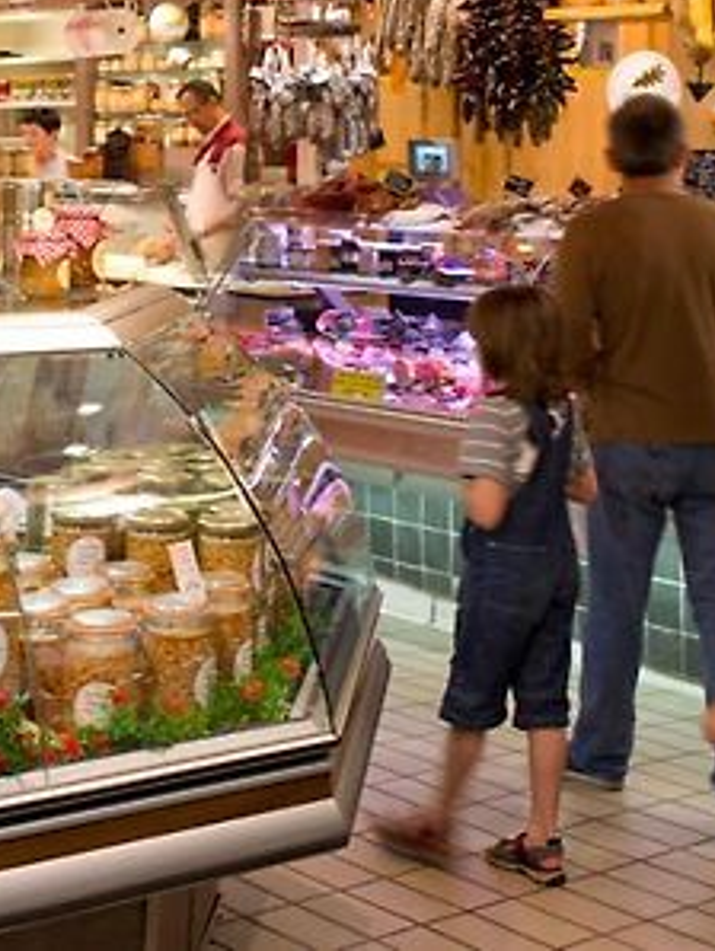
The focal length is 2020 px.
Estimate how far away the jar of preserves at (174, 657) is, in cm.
366.6
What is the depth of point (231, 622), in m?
3.781
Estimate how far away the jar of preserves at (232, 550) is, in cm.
395.9
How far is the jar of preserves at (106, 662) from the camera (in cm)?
357.6
